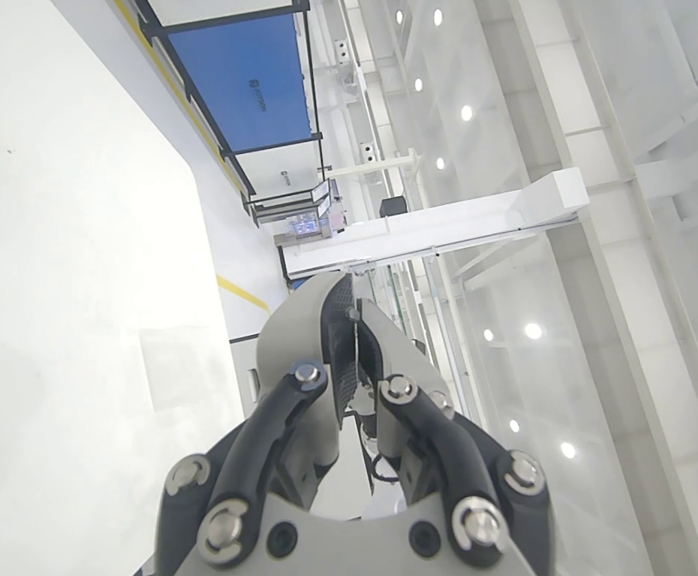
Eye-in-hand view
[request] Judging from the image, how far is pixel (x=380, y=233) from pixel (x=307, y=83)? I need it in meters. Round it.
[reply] roughly 1.72 m
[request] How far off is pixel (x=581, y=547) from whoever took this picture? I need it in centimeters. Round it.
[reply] Around 371 cm.
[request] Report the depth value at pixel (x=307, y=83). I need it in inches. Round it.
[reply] Close to 81 in.
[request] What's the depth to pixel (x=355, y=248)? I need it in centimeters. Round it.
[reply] The camera is 351 cm from pixel (x=355, y=248).
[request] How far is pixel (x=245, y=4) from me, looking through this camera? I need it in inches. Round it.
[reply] Estimated at 62 in.
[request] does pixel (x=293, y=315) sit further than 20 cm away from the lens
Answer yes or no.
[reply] no
